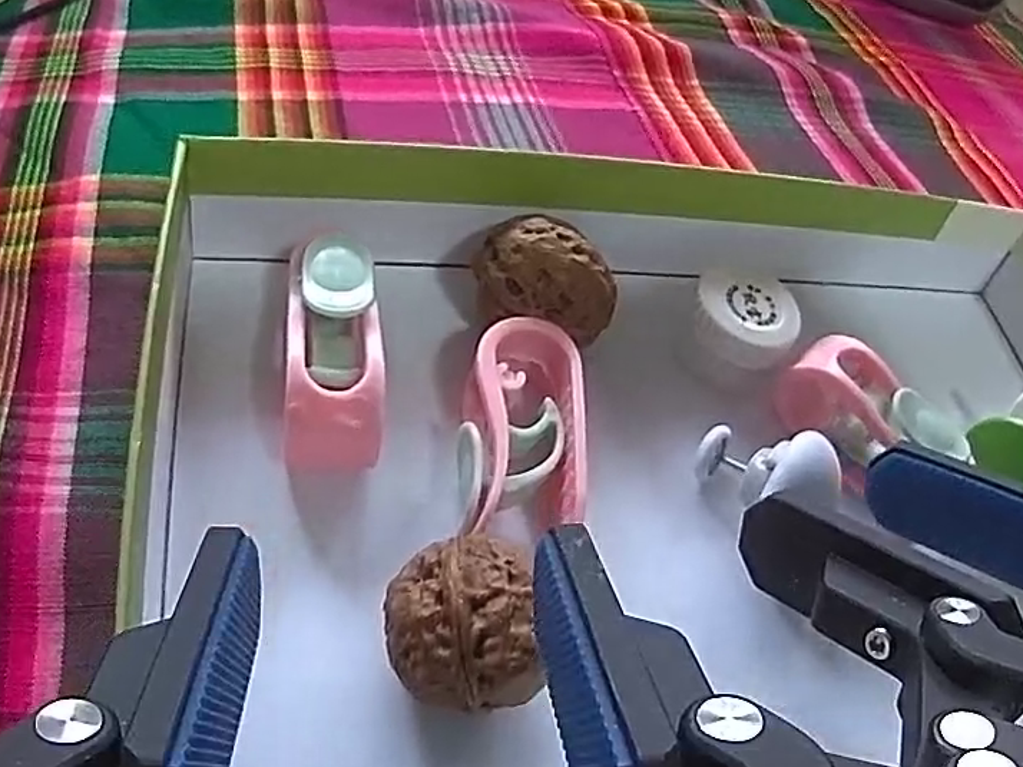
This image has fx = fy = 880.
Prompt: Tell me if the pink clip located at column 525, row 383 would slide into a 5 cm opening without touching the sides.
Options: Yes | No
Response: Yes

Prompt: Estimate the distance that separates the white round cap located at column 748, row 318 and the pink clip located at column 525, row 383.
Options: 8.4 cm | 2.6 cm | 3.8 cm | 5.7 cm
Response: 5.7 cm

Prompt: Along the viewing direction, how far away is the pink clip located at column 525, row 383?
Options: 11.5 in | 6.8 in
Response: 6.8 in

